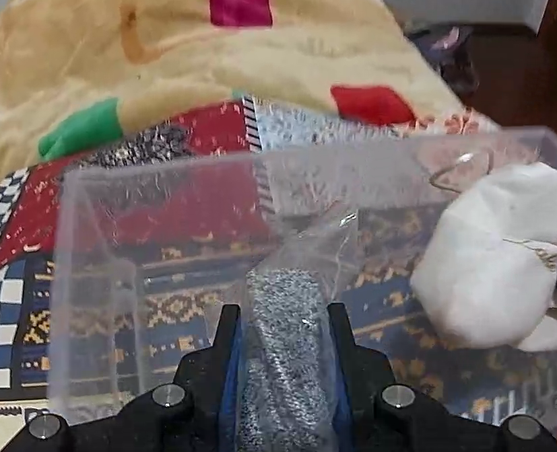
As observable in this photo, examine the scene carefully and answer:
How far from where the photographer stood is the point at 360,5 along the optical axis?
1.822ft

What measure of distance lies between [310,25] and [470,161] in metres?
0.39

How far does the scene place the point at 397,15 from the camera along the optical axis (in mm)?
1255

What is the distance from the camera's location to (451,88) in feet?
4.32

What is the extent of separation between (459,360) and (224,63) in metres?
0.36

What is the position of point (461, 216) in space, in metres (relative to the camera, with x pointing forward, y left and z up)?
(0.130, -0.061, 0.003)

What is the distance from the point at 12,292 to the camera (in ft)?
0.66

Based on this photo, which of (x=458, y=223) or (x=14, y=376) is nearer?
(x=458, y=223)

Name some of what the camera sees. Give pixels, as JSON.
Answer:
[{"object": "clear plastic box", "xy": [98, 264]}]

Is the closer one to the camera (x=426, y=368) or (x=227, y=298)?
(x=426, y=368)

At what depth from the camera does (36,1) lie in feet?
1.43

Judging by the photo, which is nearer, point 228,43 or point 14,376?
point 14,376

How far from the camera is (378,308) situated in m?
0.20

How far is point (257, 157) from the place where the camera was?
0.553 ft

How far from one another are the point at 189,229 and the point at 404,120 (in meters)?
0.31

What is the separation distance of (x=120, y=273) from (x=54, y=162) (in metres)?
0.21

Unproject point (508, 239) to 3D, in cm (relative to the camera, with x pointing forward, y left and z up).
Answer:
(12.3, -7.7, -0.5)

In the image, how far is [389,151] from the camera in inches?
7.32
